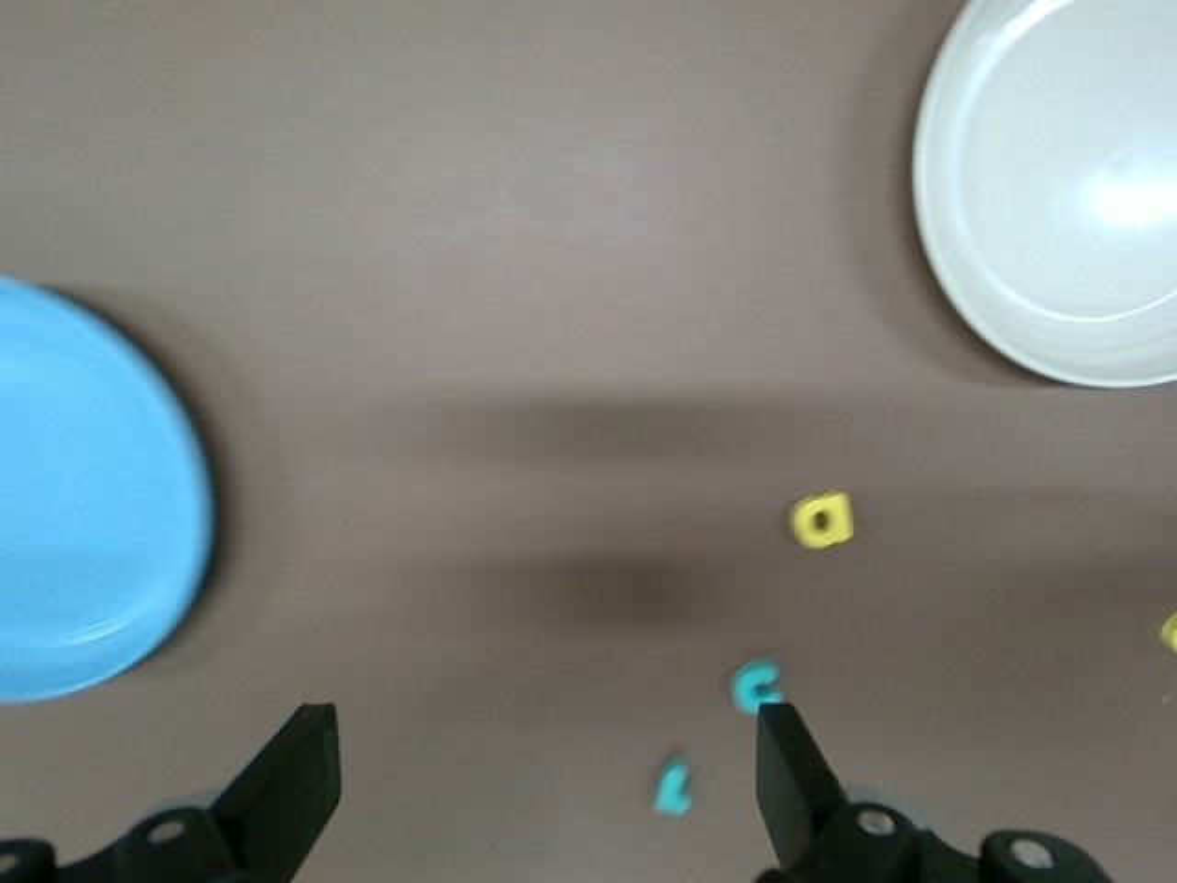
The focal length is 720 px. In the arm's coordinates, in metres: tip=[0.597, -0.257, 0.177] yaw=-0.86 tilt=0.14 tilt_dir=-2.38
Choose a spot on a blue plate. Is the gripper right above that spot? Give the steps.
Blue plate: at (103, 470)
Going straight down, the gripper lands at: (569, 489)
Offset right in the image ≈ -0.219 m
Offset up in the image ≈ 0.016 m
Image right, in the arm's axes = (cos(yaw), sin(yaw)) = (cos(-0.86), sin(-0.86)) = (0.652, -0.758)
Image up, in the arm's axes = (-sin(yaw), cos(yaw)) = (0.758, 0.652)
Move = offset right · image right + offset up · image up = -0.219 · (0.652, -0.758) + 0.016 · (0.758, 0.652) = (-0.131, 0.176) m
Target = tip + move = (0.597, -0.257) + (-0.131, 0.176) = (0.466, -0.081) m
Length of the move = √((-0.131)² + 0.176²) = 0.219 m
Lined up (within 0.02 m)? 0.219 ≥ 0.02, so no
